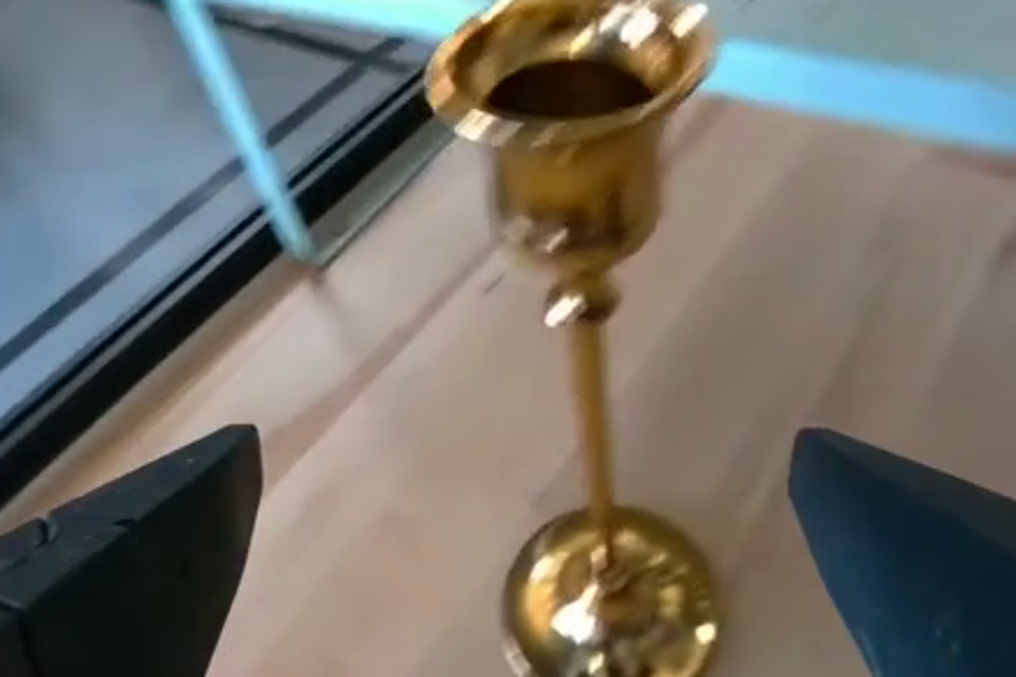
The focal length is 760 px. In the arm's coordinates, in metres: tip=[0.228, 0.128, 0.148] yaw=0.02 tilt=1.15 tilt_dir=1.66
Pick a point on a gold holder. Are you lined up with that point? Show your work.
Gold holder: pixel (564, 73)
Going straight down, the gripper lands: below the image
Error right in the image ~ 0.012 m
Error up in the image ~ 0.034 m
Image right, in the arm's axes = (cos(yaw), sin(yaw)) = (cos(0.02), sin(0.02)) = (1.000, 0.020)
Image up, in the arm's axes = (-sin(yaw), cos(yaw)) = (-0.020, 1.000)
Move = error right * image right + error up * image up = 0.012 * (1.000, 0.020) + 0.034 * (-0.020, 1.000) = (0.011, 0.034) m
Goal = tip + move = (0.228, 0.128) + (0.011, 0.034) = (0.239, 0.162) m
Distance to move = sqrt(0.011**2 + 0.034**2) = 0.036 m
Lined up (within 0.02 m)? 0.036 >= 0.02, so no
